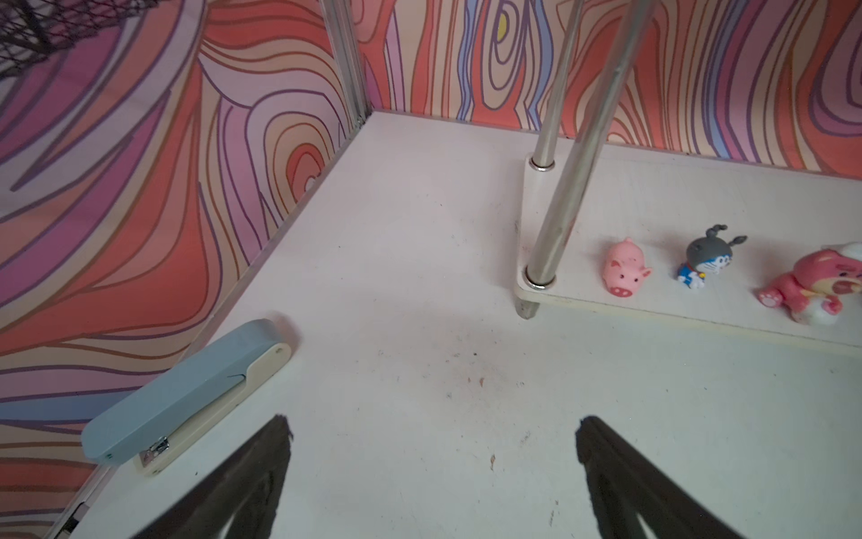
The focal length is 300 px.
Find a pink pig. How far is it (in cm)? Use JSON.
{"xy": [624, 274], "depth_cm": 26.0}
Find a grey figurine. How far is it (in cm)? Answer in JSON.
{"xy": [707, 253], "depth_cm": 24.7}
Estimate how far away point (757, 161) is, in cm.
48.0
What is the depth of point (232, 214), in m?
0.409
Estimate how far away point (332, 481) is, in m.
0.262
